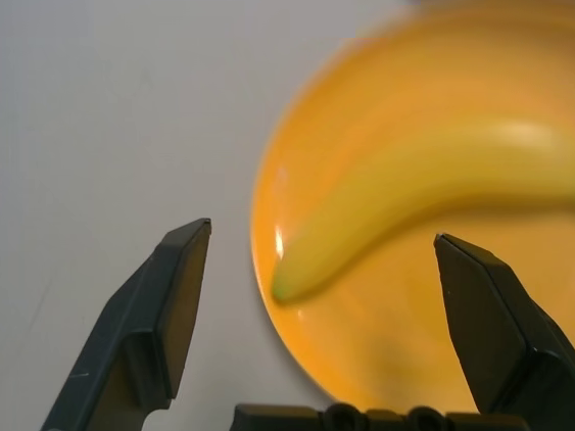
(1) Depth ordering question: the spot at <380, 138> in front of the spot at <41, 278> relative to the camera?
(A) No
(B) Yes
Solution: (B)
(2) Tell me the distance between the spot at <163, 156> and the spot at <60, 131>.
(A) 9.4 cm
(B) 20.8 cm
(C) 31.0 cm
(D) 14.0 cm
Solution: (D)
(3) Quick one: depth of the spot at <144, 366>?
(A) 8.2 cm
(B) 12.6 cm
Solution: (A)
